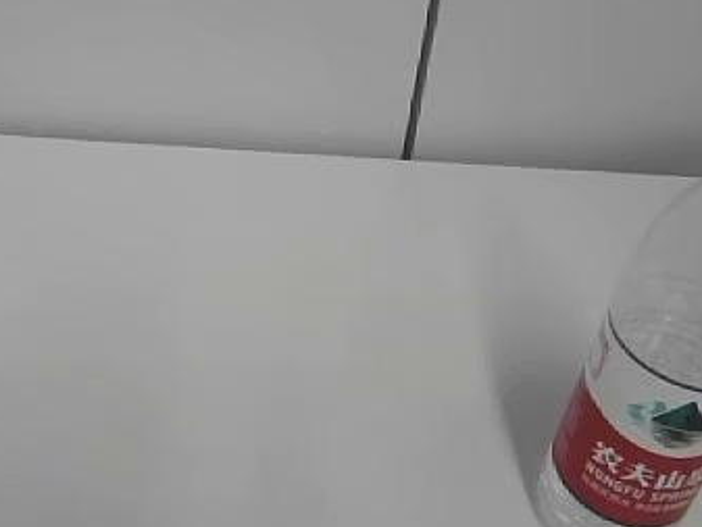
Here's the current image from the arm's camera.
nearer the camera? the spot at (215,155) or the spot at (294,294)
spot at (294,294)
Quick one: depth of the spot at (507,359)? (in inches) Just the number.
19.9
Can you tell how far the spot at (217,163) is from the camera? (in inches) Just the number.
24.2
